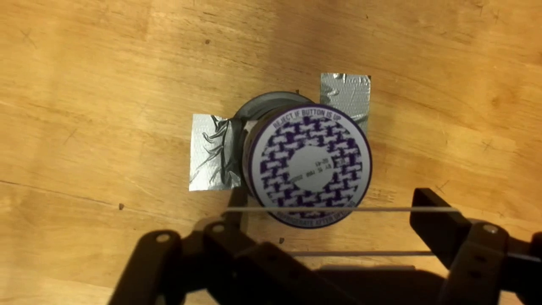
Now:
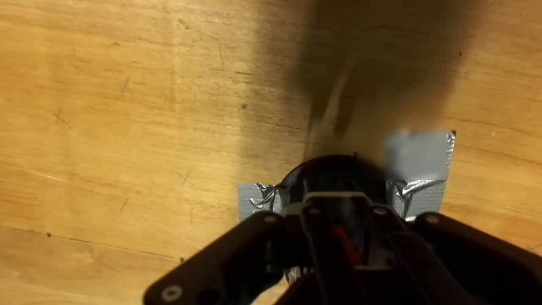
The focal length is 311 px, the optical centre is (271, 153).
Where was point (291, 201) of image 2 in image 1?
[243, 134]
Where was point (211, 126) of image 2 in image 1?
[176, 57]
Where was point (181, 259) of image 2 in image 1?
[120, 206]
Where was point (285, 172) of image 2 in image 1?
[238, 106]
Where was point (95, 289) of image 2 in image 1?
[2, 252]
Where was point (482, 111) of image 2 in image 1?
[386, 61]
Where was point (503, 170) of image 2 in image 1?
[407, 112]
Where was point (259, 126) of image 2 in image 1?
[219, 61]
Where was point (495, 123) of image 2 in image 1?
[396, 72]
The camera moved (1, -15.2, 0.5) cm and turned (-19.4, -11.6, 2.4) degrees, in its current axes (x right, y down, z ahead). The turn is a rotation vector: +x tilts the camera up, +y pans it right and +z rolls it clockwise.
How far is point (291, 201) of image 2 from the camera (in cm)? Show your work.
Same point in image 1: (243, 134)
Lens distortion: small
Corrected for the turn = (243, 134) rotated by (19.4, 11.6, -2.4) degrees = (304, 21)
Shift in y = 21 - 201 = -180 px
Pixels from centre = 21 - 153 = -132 px
Depth = (focal length * move down - pixels from centre * move ahead) / shift = (311 * (-15.2) - (-132) * 0.5) / (-180) = (-4727.2 - (-66)) / (-180) = -4661.2 / (-180) = 25.9 cm
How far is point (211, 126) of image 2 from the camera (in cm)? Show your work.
Same point in image 1: (176, 57)
Lens distortion: small
Corrected for the turn = (176, 57) rotated by (19.4, 11.6, -2.4) degrees = (225, -66)
Shift in y = -66 - 126 = -192 px
Pixels from centre = -66 - 153 = -219 px
Depth = (focal length * move down - pixels from centre * move ahead) / shift = (311 * (-15.2) - (-219) * 0.5) / (-192) = (-4727.2 - (-109.5)) / (-192) = -4617.7 / (-192) = 24.1 cm
